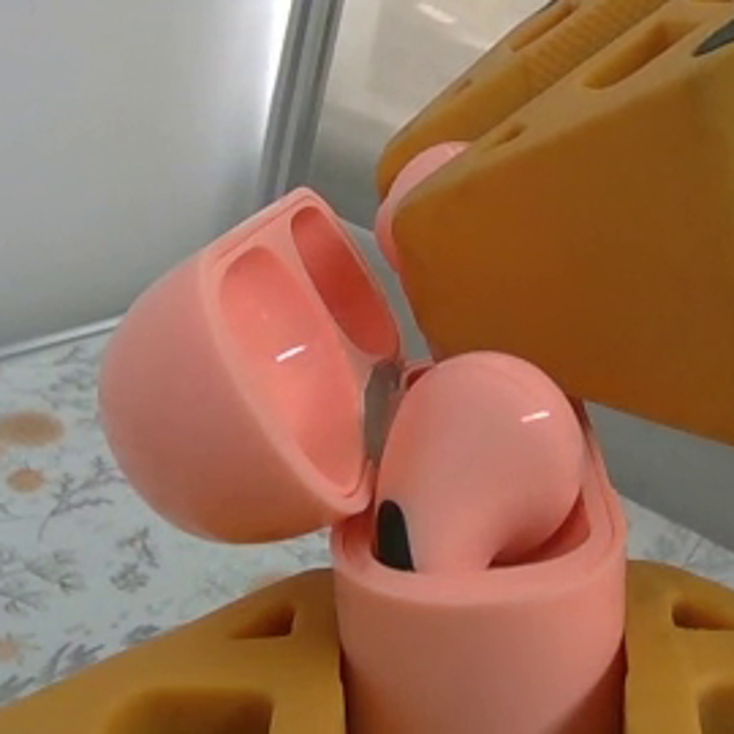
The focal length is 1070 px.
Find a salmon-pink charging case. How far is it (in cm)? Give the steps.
Pixel: (237, 365)
Opposite edges: (179, 268), (344, 514)
Size in the image = √((344 − 179)² + (514 − 268)²) = 296 px
True size ≈ 2.0 cm
Distance from the camera = focal length × true size ÷ size in the image = 1070 × 2.0 ÷ 296 = 7.2 cm
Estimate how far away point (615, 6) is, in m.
0.123
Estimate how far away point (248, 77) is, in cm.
88.8
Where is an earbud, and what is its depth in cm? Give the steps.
Pixel: (485, 447)
Opposite edges: (381, 463), (583, 463)
Size in the image = 583 − 381 = 202 px
True size ≈ 1.4 cm
Distance from the camera = focal length × true size ÷ size in the image = 1070 × 1.4 ÷ 202 = 7.4 cm
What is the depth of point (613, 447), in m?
0.854
